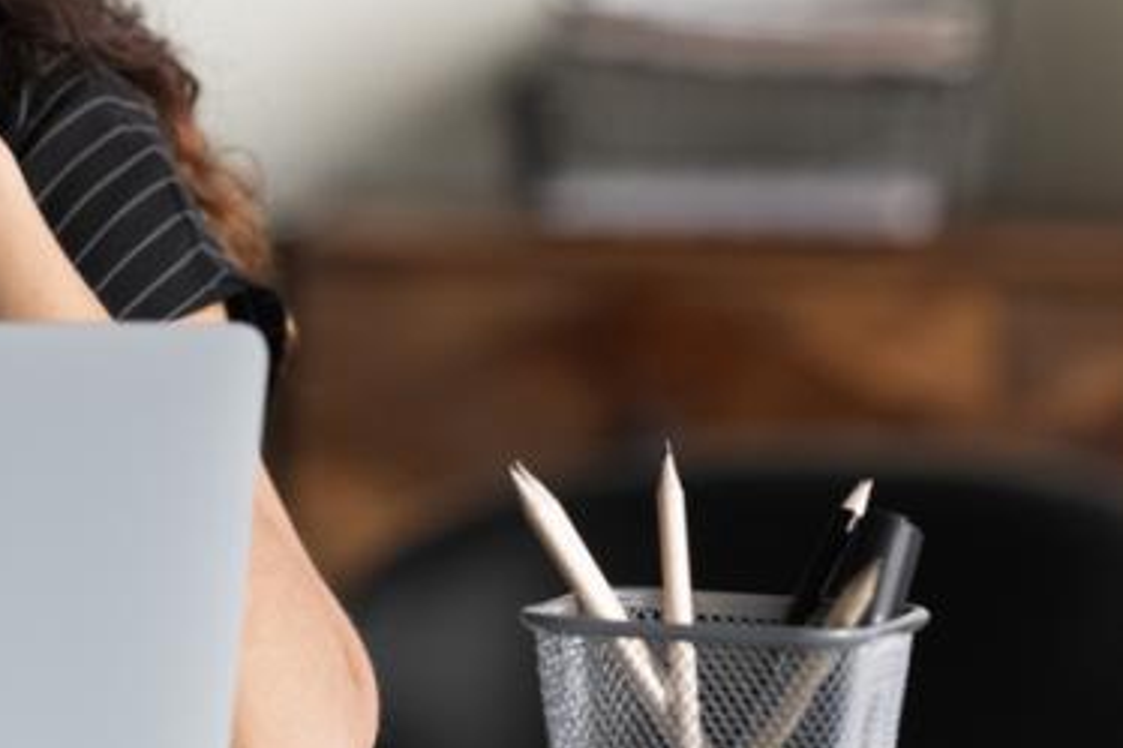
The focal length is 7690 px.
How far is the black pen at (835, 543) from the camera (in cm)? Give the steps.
Opposite edges: (865, 478), (796, 624)
Real size parallel to the image plane ≈ 4.1 cm
Size in pixels = √((865 - 796)² + (624 - 478)²) = 161 px
Depth = focal length × real size / size in pixels = 7690 × 4.1 / 161 = 195.8 cm
